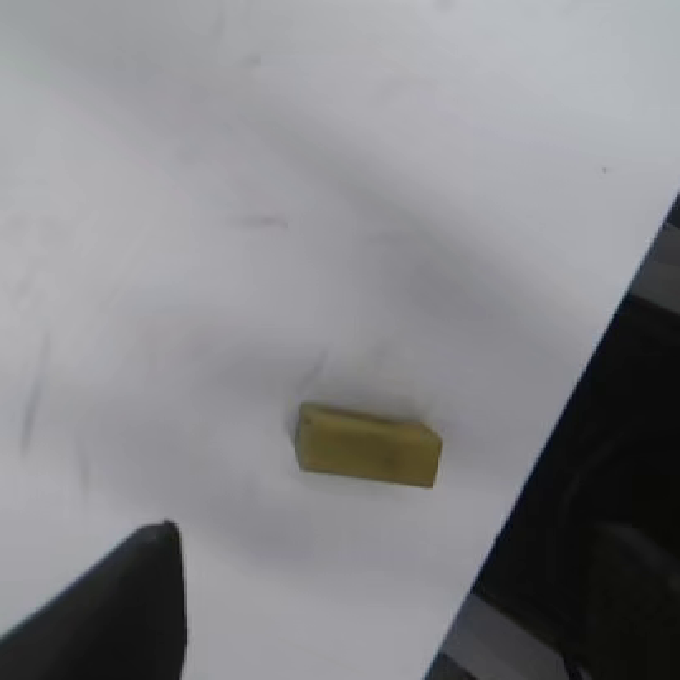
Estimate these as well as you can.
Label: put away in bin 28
The distance from the gripper fingertips to the yellow eraser near x=368, y=445 is what in meters?
0.069
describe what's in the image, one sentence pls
A small yellowish block sits on a scuffed white surface, with dark gripper fingers at the bottom corners and a dark area off the right edge.
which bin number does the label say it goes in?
Bin 28
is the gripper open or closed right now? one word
Open
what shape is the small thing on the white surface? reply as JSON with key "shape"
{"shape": "rectangular block"}
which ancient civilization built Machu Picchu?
Machu Picchu was built by the Inca in the 15th century.
